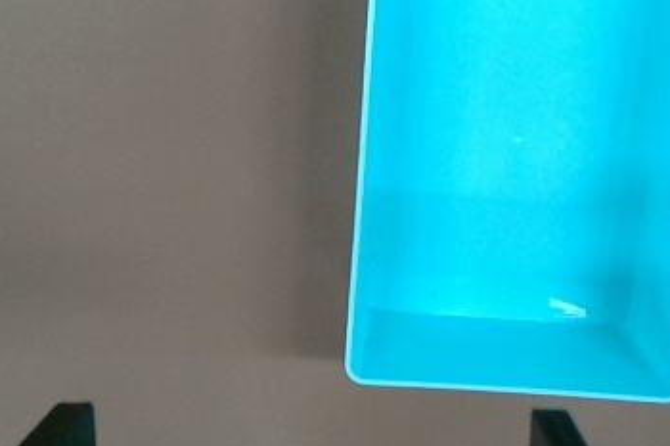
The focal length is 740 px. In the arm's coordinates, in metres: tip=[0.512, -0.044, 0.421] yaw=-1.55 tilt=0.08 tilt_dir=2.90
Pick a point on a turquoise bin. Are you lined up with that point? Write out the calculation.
Turquoise bin: at (552, 62)
Going straight down, the gripper lands at: (360, 123)
Error right in the image ≈ 0.145 m
Error up in the image ≈ 0.046 m
Image right, in the arm's axes = (cos(yaw), sin(yaw)) = (cos(-1.55), sin(-1.55)) = (0.021, -1.000)
Image up, in the arm's axes = (-sin(yaw), cos(yaw)) = (1.000, 0.021)
Move = error right * image right + error up * image up = 0.145 * (0.021, -1.000) + 0.046 * (1.000, 0.021) = (0.049, -0.144) m
New position = tip + move = (0.512, -0.044) + (0.049, -0.144) = (0.561, -0.188) m
Length of the move = sqrt(0.049^2 + (-0.144)^2) = 0.152 m
Lined up (within 0.02 m)? 0.152 >= 0.02, so no
